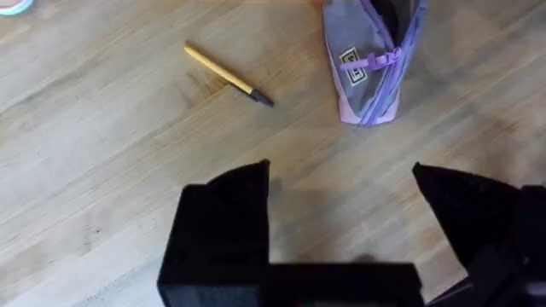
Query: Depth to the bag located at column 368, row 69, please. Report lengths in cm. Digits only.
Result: 34.8
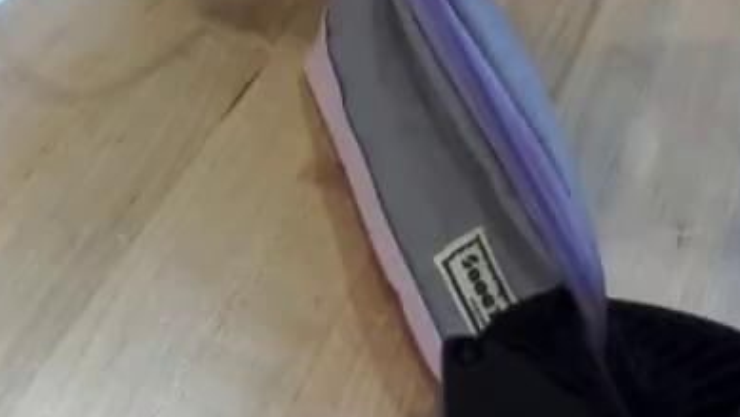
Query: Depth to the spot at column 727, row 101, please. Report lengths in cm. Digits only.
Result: 33.4
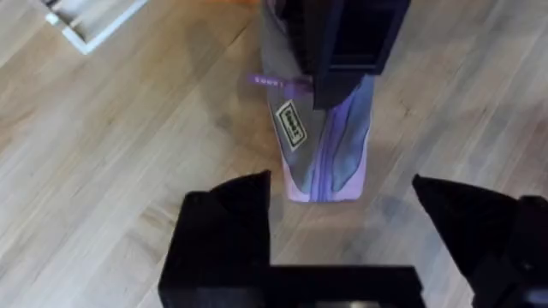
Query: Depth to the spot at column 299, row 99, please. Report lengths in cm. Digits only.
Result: 24.7
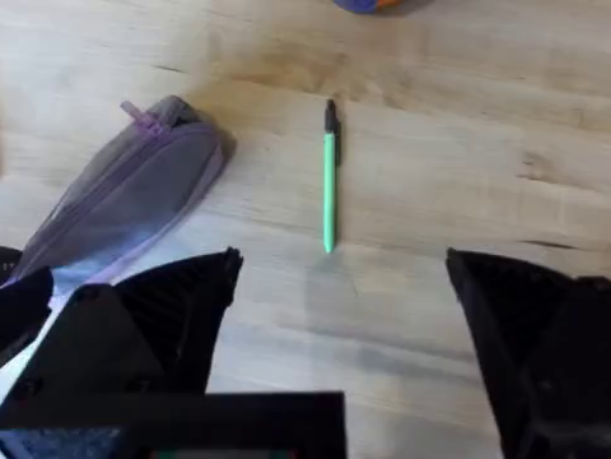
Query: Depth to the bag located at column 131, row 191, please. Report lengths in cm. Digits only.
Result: 37.6
